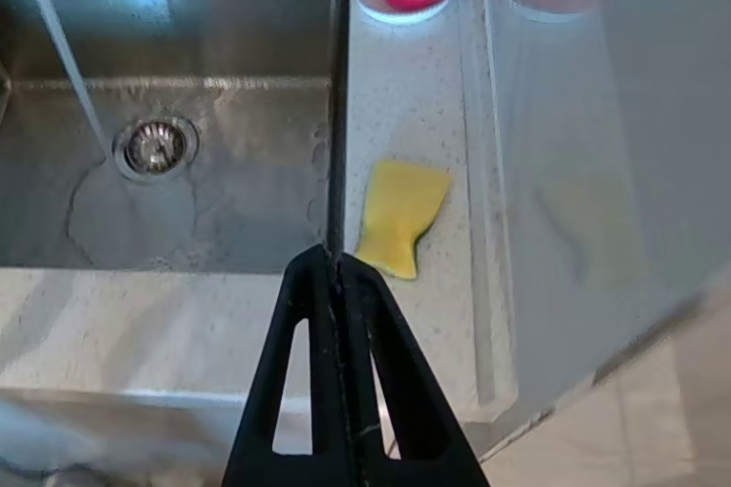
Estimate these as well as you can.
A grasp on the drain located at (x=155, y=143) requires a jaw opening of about 11.5 centimetres.
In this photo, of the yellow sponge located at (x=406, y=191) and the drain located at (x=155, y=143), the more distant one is the drain.
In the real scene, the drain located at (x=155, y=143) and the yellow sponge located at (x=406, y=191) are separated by 43.4 centimetres, point to point.
